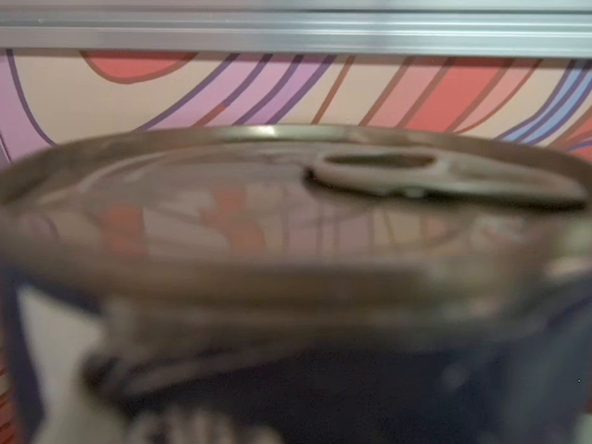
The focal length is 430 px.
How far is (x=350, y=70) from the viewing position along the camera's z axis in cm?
23.9

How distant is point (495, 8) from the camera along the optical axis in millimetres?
179

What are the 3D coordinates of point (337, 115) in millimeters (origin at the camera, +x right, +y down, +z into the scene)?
(26, -62, 257)

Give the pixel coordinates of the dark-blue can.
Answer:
(306, 349)

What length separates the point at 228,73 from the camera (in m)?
0.248

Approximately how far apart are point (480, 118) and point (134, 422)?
0.763 ft

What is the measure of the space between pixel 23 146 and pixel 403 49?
0.260 metres

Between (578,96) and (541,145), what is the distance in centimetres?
3.2

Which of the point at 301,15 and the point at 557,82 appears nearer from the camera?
the point at 301,15

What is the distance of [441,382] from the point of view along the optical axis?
13.8 cm

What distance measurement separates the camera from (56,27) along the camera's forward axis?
0.689 ft

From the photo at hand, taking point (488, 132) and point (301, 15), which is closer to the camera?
point (301, 15)

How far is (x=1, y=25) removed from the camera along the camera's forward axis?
21.4 centimetres

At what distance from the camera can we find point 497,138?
0.253 m

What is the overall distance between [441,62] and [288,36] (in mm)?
92

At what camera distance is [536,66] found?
226 mm

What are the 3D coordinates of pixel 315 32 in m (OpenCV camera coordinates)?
(0.010, -0.085, 0.197)
